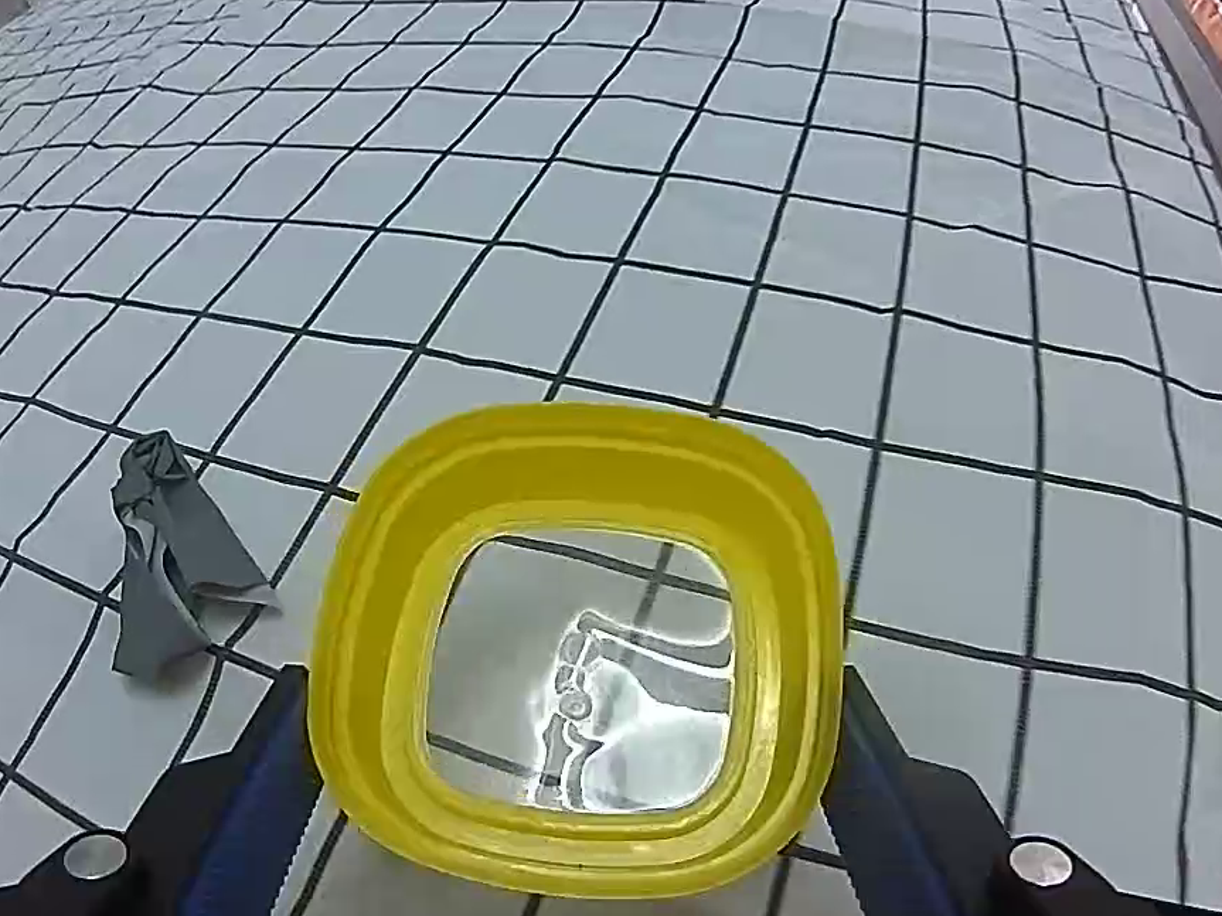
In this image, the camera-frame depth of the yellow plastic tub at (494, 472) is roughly 13.3 cm.
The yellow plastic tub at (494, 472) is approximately 7.2 cm in width.
